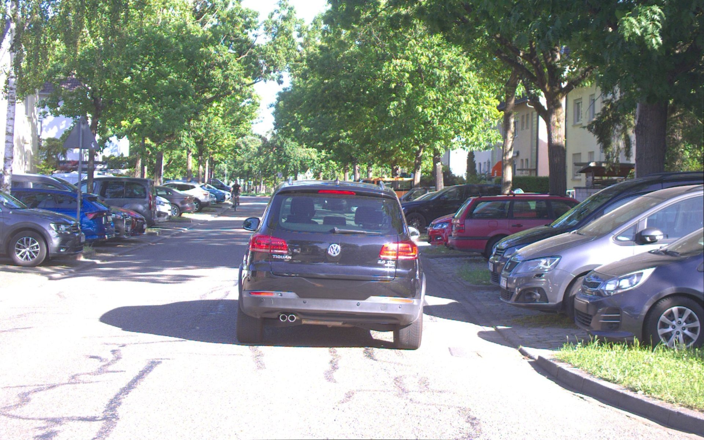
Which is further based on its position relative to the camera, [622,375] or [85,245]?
[85,245]

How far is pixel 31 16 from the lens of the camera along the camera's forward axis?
26.6 meters

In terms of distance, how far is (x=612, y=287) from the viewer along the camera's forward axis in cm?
1272

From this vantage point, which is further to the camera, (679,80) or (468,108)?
(468,108)

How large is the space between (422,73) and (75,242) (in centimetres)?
3401

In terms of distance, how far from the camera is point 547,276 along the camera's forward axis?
14954mm

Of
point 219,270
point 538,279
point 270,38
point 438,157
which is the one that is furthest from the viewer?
point 438,157

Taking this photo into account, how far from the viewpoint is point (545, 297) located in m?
14.9

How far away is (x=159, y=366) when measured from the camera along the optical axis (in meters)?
11.1

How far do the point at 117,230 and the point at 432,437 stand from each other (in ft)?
73.1

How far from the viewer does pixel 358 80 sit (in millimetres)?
56946

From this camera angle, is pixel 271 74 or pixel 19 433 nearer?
pixel 19 433

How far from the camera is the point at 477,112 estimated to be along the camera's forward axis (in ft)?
177

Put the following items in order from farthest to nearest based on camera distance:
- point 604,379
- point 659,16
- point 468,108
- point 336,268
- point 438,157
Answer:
point 438,157 > point 468,108 > point 659,16 > point 336,268 > point 604,379

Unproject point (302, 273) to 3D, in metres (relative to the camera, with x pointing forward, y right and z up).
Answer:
(11.39, -0.43, -0.52)

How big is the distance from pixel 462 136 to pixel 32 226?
34.2 meters

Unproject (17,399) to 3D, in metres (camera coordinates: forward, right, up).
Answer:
(9.37, -2.48, -1.36)

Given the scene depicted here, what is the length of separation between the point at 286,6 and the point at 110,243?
1175 inches

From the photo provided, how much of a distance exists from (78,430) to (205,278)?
44.9ft

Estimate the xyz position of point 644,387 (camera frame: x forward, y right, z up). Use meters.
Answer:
(9.97, 2.34, -1.36)

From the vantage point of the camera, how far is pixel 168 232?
40.1 metres

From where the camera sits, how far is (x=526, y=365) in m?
12.4

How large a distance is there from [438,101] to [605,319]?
40359 mm
